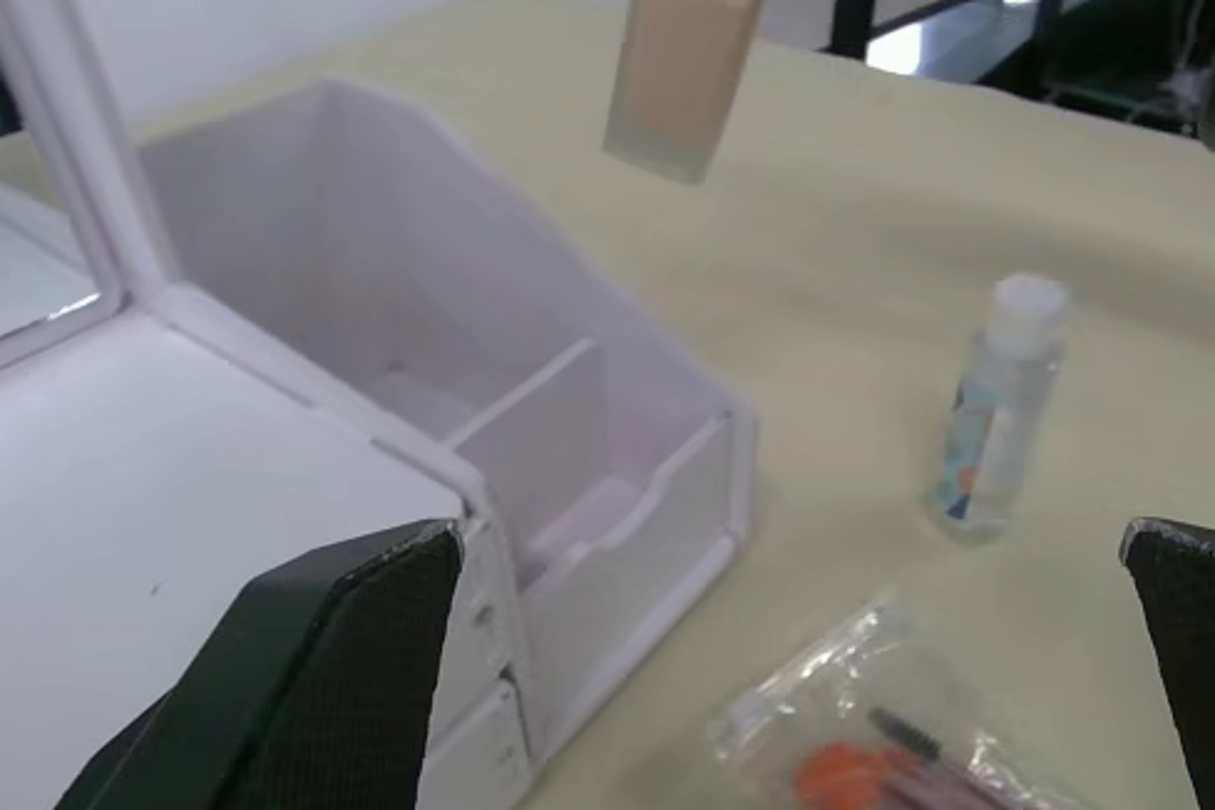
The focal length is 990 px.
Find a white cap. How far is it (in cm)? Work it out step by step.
Pixel: (1029, 304)
Endpoints: (1019, 357), (1036, 277)
Span in pixels = sqrt((1036 - 1019)^2 + (357 - 277)^2) = 82 px
Actual span ≈ 2.7 cm
Distance from the camera = focal length * actual span / span in pixels = 990 * 2.7 / 82 = 32.6 cm
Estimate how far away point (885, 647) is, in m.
0.341
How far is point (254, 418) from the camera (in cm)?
23.8
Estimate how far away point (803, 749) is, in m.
0.312
